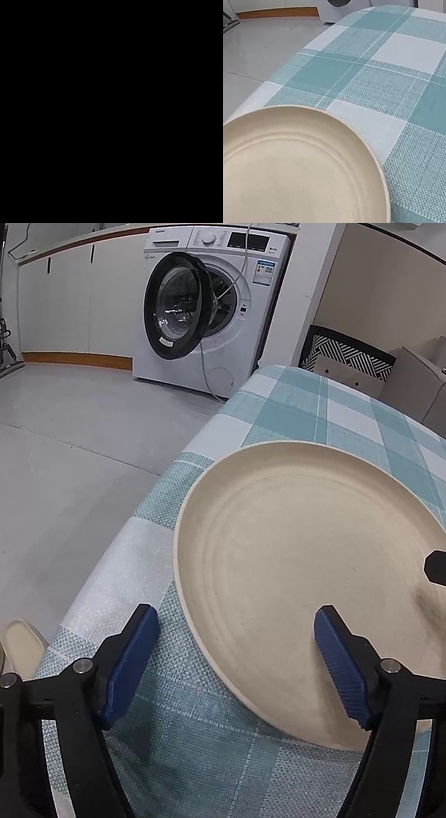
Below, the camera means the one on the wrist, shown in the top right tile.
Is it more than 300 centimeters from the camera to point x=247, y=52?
No
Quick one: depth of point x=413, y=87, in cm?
Around 22.5 centimeters.
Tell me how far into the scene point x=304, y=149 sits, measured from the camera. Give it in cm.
It's about 18.5 centimeters away.
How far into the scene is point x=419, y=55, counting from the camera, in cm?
The camera is 26.3 centimeters from point x=419, y=55.
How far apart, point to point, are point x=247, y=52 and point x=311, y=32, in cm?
44.8 centimeters or so.
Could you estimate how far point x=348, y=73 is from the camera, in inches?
I'd say 10.3 inches.
